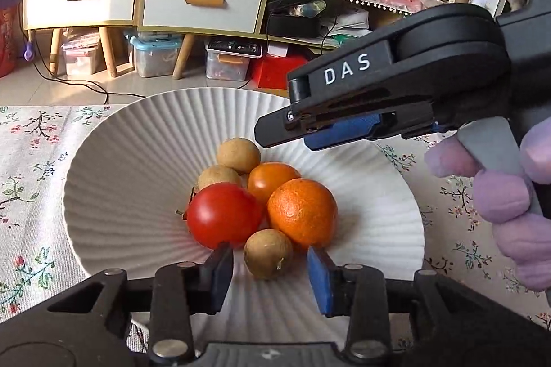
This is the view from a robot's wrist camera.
Measured point to point, the red tomato at [224, 214] and the white ribbed plate at [123, 172] are 69 millimetres apart.
Seen from the camera, the small brown fruit lies at a depth of 162 millimetres.
The distance from the camera to the red tomato is 170 millimetres.
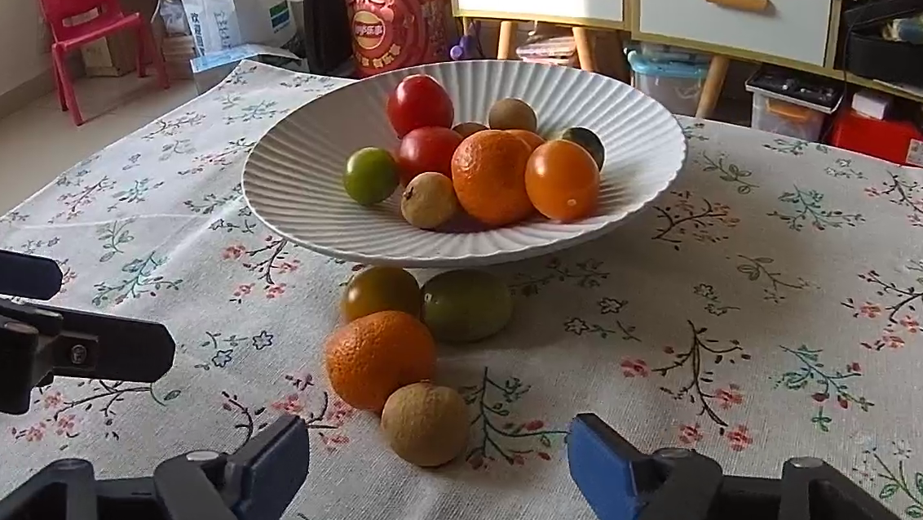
Measured point to point, the white ribbed bowl at [296, 188] and the dark yellow-green fruit at [382, 294] are 87 millimetres apart.
Seen from the camera, the small brown fruit at [426, 424] lies at a depth of 176 millimetres.
The distance from the camera to the white ribbed bowl is 280 millimetres.
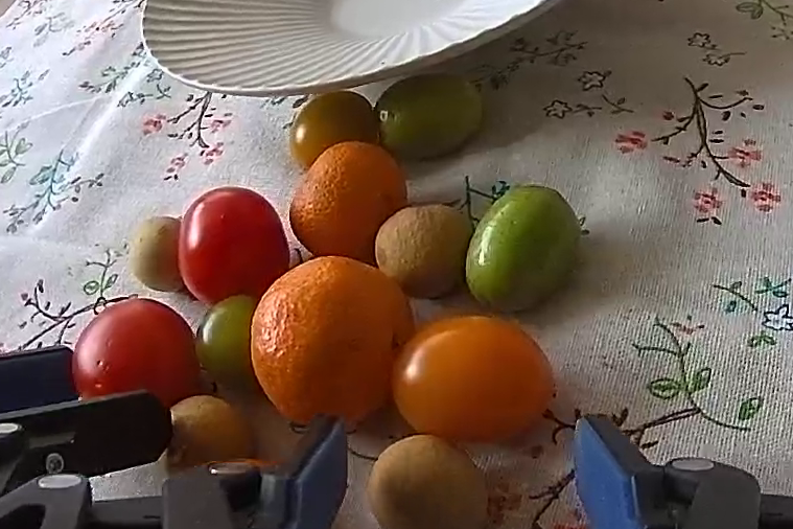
Measured point to point, the green fruit at [523, 248] and the brown longan at [427, 496] are 68 millimetres apart.
Seen from the camera, the orange-yellow tomato lies at a depth of 174 millimetres.
The distance from the camera to the large mandarin is 180 millimetres.
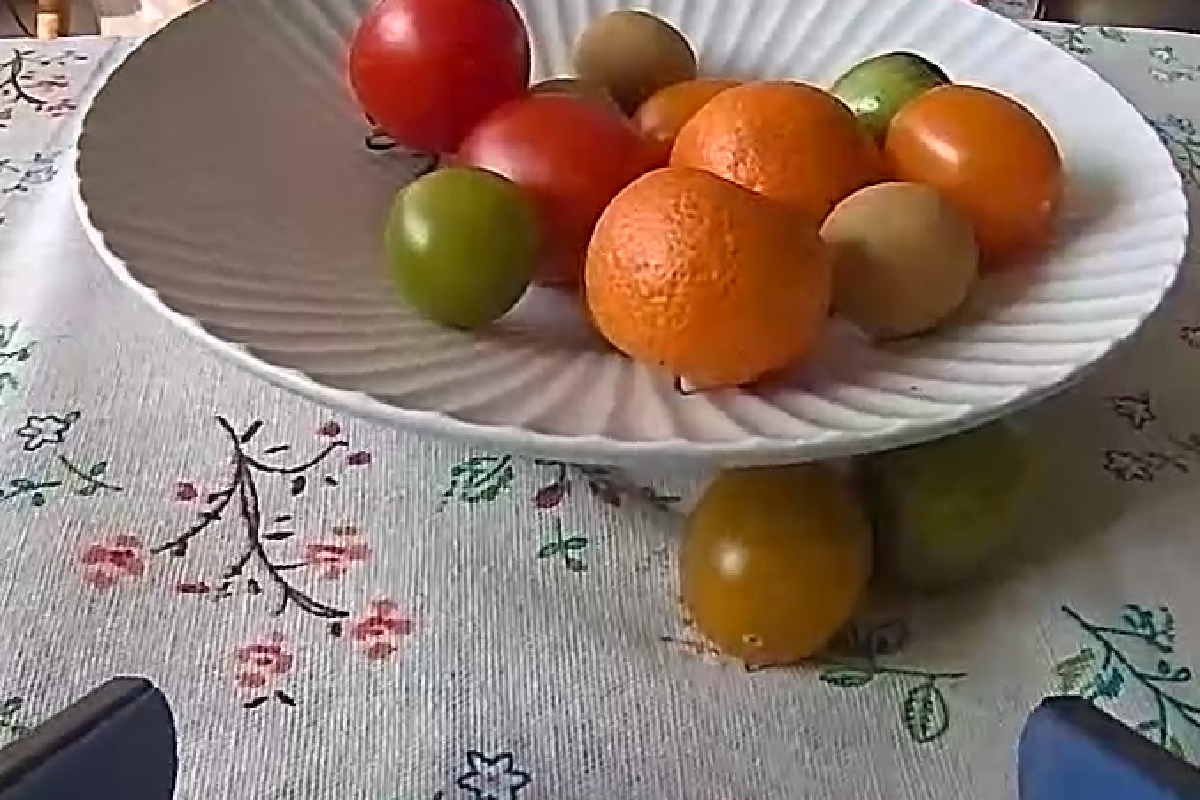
Measured point to point, the large orange at [710, 278] and the brown kiwi at [900, 257] are 38 millimetres apart.
Seen from the camera, the brown kiwi lies at a depth of 208 millimetres.
The distance from the camera to the green tomato at [462, 248] is 217 millimetres.
